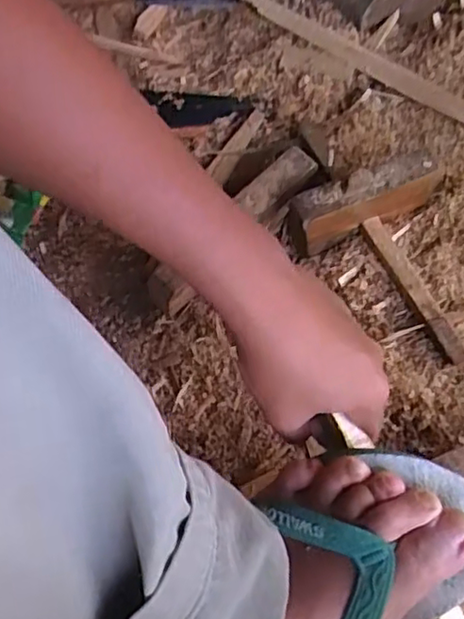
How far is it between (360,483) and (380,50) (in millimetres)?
505

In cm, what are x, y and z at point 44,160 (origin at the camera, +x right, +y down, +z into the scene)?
(-8.3, -6.6, 29.2)

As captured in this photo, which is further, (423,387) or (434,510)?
(423,387)

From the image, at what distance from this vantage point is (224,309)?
13.31 inches

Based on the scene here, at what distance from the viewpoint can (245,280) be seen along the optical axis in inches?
12.94

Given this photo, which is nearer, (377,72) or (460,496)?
(460,496)

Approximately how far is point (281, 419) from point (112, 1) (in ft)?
1.942

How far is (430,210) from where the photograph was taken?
2.008 feet

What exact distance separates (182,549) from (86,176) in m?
0.164

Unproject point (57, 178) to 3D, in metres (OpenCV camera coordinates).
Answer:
(-0.080, -0.059, 0.298)

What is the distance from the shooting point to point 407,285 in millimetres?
568

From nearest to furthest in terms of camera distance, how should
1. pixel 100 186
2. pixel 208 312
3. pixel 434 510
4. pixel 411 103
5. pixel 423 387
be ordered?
1. pixel 100 186
2. pixel 434 510
3. pixel 423 387
4. pixel 208 312
5. pixel 411 103

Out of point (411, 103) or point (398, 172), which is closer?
point (398, 172)

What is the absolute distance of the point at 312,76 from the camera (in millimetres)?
688

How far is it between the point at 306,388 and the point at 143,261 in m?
0.306

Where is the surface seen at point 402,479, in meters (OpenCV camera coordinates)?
(0.092, 0.092, 0.350)

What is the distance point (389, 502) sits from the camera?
33.9 centimetres

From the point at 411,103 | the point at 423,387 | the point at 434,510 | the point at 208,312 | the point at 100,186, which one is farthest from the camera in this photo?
the point at 411,103

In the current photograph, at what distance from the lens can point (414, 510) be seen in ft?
1.101

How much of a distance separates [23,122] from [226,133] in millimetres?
400

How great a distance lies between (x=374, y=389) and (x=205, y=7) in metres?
0.549

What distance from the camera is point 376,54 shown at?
69.3cm

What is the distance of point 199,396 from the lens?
56.8cm
